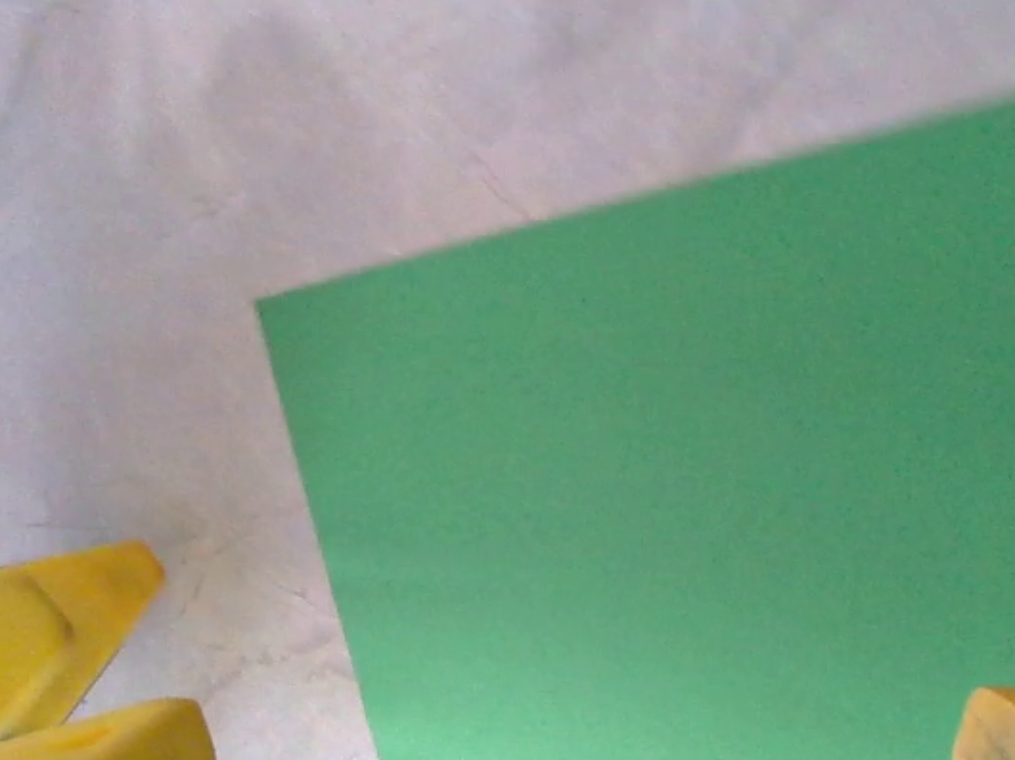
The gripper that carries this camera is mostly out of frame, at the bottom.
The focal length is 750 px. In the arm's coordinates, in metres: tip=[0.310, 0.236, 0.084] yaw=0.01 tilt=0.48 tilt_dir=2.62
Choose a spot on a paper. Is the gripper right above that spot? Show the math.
Paper: pixel (703, 479)
Going straight down, the gripper lands at: (723, 546)
Gap right in the image ≈ -0.004 m
Gap up in the image ≈ 0.014 m
Image right, in the arm's axes = (cos(yaw), sin(yaw)) = (cos(0.01), sin(0.01)) = (1.000, 0.010)
Image up, in the arm's axes = (-sin(yaw), cos(yaw)) = (-0.010, 1.000)
Move = gap right * image right + gap up * image up = -0.004 * (1.000, 0.010) + 0.014 * (-0.010, 1.000) = (-0.004, 0.014) m
Goal = tip + move = (0.310, 0.236) + (-0.004, 0.014) = (0.306, 0.250) m
Length of the move = sqrt((-0.004)^2 + 0.014^2) = 0.015 m
Lined up (within 0.02 m)? 0.015 < 0.02, so yes
